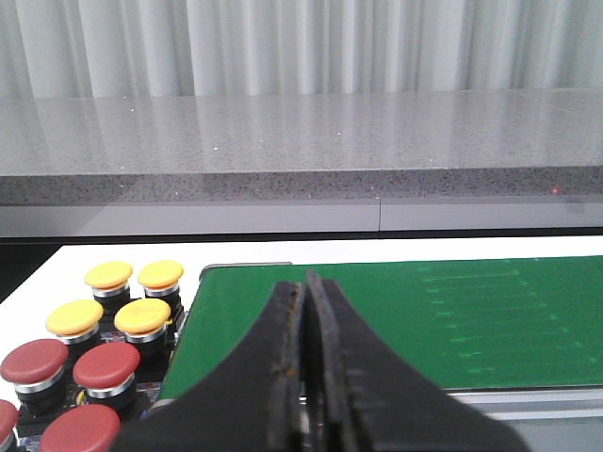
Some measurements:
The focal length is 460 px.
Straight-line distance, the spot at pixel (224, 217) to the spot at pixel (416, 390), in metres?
0.544 metres.
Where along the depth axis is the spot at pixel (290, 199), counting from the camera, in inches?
22.9 inches.
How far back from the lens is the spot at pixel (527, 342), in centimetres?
30.2 centimetres.
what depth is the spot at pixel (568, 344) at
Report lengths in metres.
0.299 metres.
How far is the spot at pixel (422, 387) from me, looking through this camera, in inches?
2.7 inches.
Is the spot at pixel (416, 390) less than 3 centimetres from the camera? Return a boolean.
False
